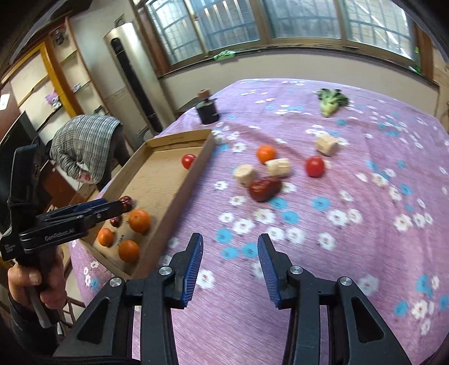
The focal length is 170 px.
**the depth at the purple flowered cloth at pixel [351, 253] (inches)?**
5.9 inches

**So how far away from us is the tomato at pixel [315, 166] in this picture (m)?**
0.218 meters

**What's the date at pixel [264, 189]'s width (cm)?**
3.1 centimeters

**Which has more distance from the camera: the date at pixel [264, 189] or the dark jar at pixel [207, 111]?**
the dark jar

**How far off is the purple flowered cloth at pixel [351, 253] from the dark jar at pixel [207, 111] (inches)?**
17.1 inches

